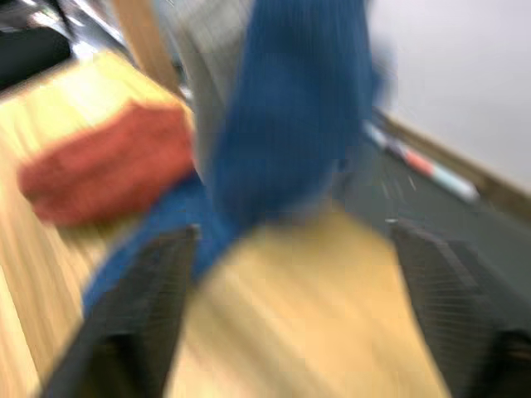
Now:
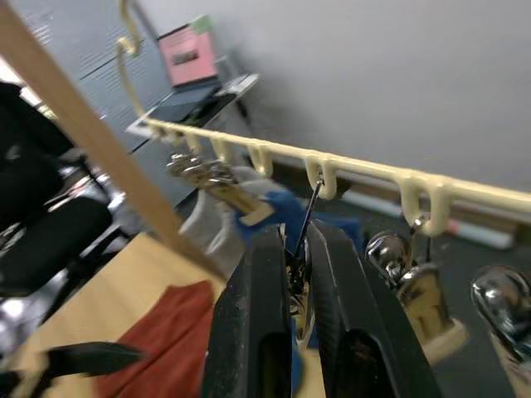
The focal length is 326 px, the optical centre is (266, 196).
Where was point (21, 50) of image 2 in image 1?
out of view
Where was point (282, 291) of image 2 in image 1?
on the gripper
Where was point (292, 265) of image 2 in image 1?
on the gripper
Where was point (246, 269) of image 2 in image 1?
on the gripper
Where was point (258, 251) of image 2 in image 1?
on the gripper
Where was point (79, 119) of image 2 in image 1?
out of view
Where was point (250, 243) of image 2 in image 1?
on the gripper
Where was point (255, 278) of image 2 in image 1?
on the gripper
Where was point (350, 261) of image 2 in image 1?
on the gripper
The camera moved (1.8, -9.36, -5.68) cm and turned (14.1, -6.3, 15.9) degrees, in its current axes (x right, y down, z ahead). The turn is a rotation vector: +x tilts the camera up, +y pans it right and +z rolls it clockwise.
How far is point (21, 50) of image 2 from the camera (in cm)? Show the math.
In image 1: out of view, so can't triangulate
Estimated depth: about 37.4 cm
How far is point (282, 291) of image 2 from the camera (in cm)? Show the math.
In image 1: it moves with the camera, so can't triangulate
Estimated depth: about 6.5 cm
